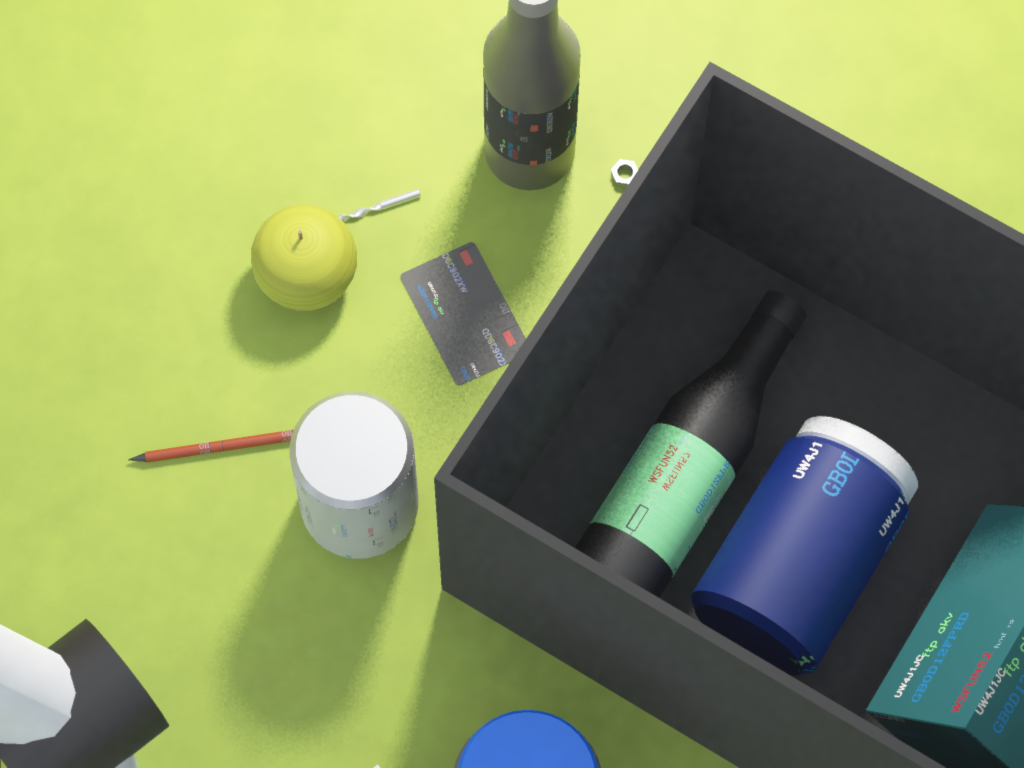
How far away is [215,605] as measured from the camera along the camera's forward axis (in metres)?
1.790

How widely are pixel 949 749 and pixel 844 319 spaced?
0.992 feet

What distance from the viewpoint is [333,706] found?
5.802 ft

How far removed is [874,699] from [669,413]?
215mm

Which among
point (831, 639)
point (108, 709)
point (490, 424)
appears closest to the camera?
point (108, 709)

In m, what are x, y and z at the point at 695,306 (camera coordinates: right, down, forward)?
(0.118, -0.050, 1.857)

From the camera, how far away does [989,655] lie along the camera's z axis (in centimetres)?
167.7

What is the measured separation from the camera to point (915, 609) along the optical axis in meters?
1.788

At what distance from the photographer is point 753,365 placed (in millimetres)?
1795

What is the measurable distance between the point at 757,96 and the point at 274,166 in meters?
0.374

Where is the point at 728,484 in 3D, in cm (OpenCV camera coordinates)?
(13.4, 6.2, 178.0)

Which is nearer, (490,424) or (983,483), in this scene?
(490,424)

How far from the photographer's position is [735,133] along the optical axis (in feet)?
5.657

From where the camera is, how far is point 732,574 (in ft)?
5.624

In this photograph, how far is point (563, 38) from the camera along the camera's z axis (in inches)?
68.49

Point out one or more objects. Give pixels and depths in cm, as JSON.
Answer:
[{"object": "can", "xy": [355, 474], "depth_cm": 170.4}, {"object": "nut", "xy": [622, 166], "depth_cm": 188.9}]

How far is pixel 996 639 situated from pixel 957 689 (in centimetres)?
3.7

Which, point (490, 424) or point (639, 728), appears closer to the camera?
point (490, 424)
